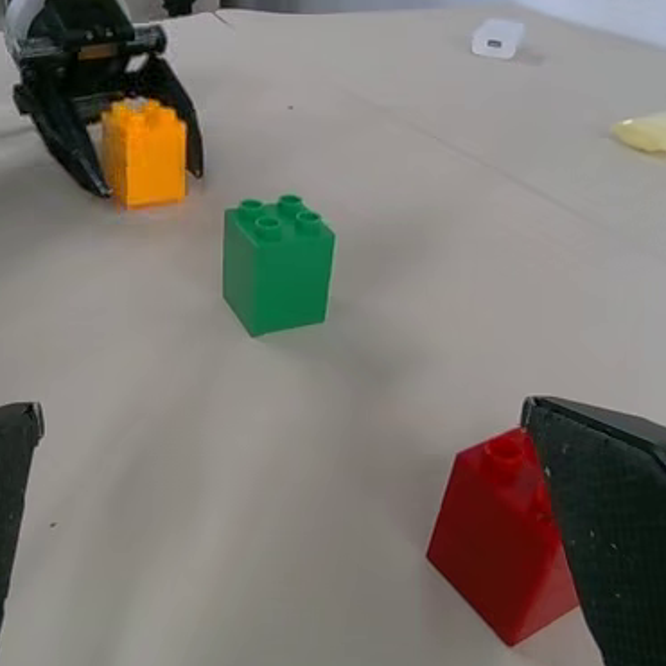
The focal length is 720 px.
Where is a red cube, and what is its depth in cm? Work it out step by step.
Position in the image: (505, 532)
Opposite edges: (467, 449), (521, 641)
Apparent size = sqrt((521 - 467)^2 + (641 - 449)^2) = 199 px
Real size: about 4.5 cm
Distance = focal length * real size / apparent size = 720 * 4.5 / 199 = 16.3 cm
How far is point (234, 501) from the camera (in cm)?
19.8
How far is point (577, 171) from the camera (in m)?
0.409
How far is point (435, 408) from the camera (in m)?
0.232
